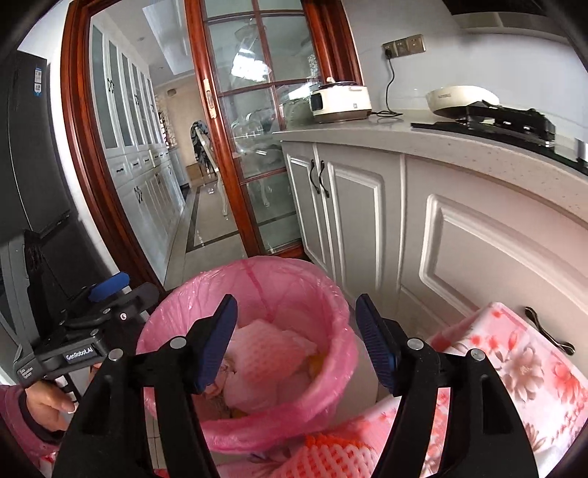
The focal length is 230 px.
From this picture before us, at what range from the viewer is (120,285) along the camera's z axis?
0.664ft

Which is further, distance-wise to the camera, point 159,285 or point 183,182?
point 183,182

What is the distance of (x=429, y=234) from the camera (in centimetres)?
38.3

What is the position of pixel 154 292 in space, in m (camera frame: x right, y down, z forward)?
(-0.113, 0.039, 0.152)

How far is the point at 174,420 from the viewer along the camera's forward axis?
45 mm

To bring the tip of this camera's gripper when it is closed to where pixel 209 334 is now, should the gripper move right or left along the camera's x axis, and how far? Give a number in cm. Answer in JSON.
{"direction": "left", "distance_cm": 4.0}

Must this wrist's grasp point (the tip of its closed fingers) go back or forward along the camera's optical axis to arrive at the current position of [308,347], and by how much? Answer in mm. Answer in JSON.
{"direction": "forward", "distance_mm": 165}

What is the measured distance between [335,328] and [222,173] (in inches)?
42.77

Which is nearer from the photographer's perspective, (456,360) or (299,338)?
(456,360)

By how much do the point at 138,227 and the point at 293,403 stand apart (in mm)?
1638

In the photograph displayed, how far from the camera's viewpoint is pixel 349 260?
0.790m

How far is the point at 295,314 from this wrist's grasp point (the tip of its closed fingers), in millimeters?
201

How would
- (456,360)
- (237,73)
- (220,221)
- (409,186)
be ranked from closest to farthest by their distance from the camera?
(456,360) → (409,186) → (237,73) → (220,221)

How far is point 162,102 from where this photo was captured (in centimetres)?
368.7

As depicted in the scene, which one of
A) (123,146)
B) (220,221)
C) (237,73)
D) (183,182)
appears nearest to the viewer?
(237,73)

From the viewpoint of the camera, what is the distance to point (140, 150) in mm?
1657

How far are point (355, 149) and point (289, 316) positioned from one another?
0.406m

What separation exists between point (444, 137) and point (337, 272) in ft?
2.450

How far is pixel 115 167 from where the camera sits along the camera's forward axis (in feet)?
3.542

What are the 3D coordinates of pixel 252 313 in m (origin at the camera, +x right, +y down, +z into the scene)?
(-0.070, 0.111, 0.343)

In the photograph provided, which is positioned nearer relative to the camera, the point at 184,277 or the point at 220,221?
the point at 184,277

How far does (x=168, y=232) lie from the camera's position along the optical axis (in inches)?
80.57

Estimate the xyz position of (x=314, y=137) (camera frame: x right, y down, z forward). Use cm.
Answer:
(5.5, -31.7, 63.1)

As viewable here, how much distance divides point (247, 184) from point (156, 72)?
12.101ft

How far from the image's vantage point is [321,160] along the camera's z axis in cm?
70.3

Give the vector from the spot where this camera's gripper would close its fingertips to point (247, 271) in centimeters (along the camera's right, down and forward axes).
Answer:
(-7.1, 0.4, 18.6)

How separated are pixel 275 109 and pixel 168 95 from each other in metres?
4.777
